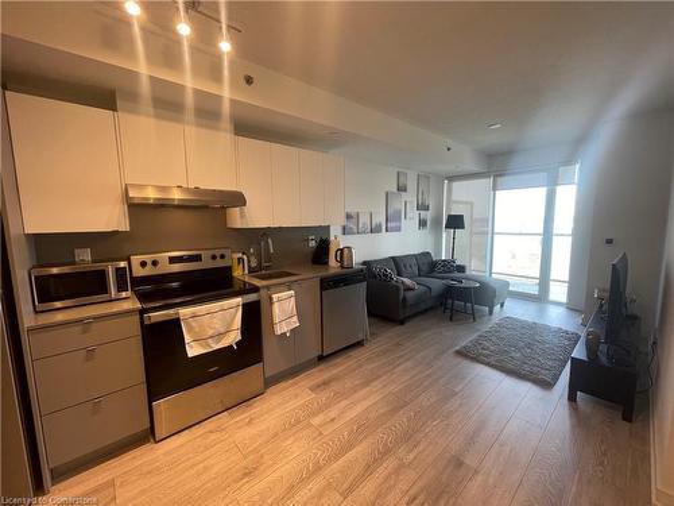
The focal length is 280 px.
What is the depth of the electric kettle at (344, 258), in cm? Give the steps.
Endpoints: (344, 245), (344, 268)
Physical size ≈ 25.8 cm
Size in the image = 268 - 245 = 23 px
Distance = focal length * physical size / size in the image = 280 * 25.8 / 23 = 314.1 cm
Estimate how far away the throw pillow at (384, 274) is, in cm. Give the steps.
Endpoints: (372, 270), (396, 277)
Physical size ≈ 37.3 cm
Size in the image = sqrt((396 - 372)^2 + (277 - 270)^2) = 25 px
Distance = focal length * physical size / size in the image = 280 * 37.3 / 25 = 417.8 cm
